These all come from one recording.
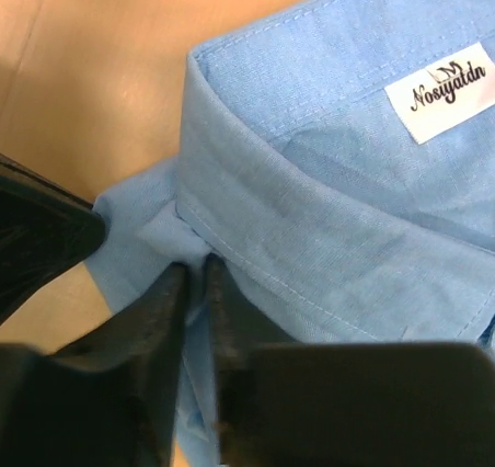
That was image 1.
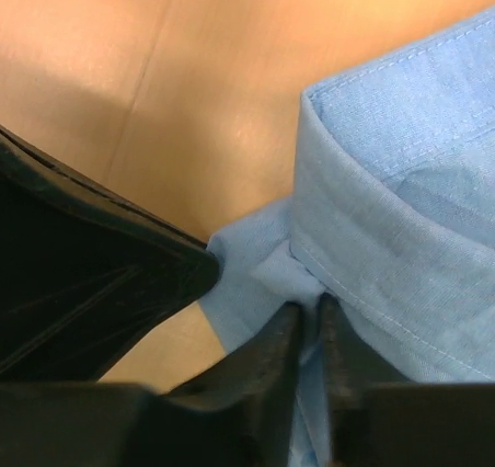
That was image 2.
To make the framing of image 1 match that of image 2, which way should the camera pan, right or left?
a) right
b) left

b

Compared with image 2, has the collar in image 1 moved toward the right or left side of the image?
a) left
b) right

a

